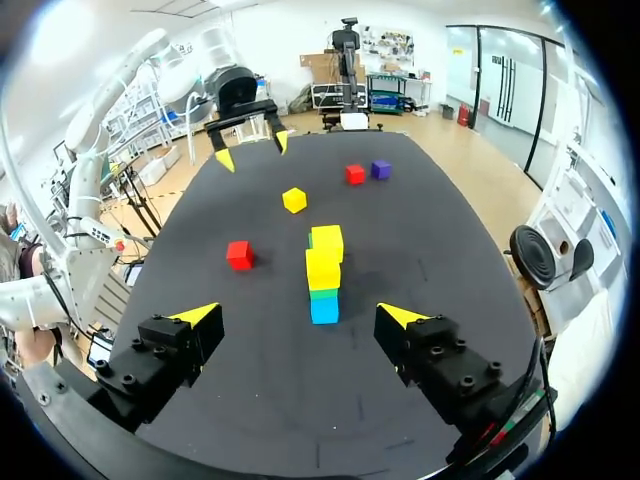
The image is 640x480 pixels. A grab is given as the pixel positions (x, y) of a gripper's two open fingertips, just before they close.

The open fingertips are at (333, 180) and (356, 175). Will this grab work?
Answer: No

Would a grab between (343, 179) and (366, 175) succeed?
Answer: Yes

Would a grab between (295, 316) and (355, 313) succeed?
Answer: No

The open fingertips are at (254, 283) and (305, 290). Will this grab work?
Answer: No

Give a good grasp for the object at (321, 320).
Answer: [[298, 269], [350, 274]]

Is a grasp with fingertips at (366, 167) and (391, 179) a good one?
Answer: Yes

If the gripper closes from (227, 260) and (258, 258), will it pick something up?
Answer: Yes

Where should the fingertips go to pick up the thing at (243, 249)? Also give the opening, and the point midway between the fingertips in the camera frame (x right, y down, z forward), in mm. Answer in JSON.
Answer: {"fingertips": [[219, 264], [265, 264]], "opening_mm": 76, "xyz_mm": [-97, 47, 302]}

